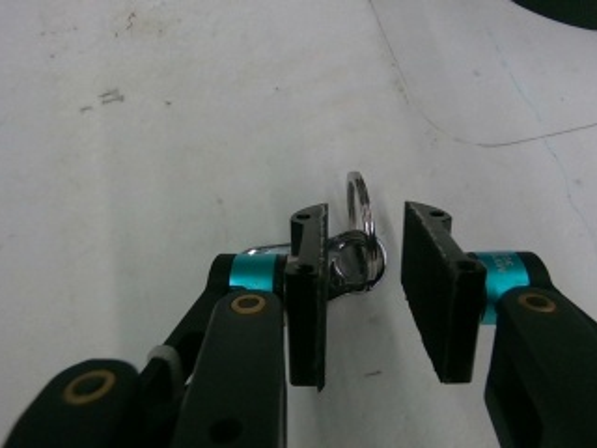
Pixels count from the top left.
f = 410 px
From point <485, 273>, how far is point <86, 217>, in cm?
About 12.2 centimeters.
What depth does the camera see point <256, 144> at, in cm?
Somewhere near 13.8 centimeters.
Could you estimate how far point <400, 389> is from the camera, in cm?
Point <400, 389> sits about 11.3 centimeters away.
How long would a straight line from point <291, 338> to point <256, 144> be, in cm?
Best guess: 7.9 centimeters.
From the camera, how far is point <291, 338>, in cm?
I'd say 7.7 centimeters.
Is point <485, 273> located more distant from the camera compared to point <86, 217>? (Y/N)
N.
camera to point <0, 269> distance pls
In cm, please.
Estimated at 13.4 centimeters.
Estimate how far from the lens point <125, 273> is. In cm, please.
13.0 centimeters or so.
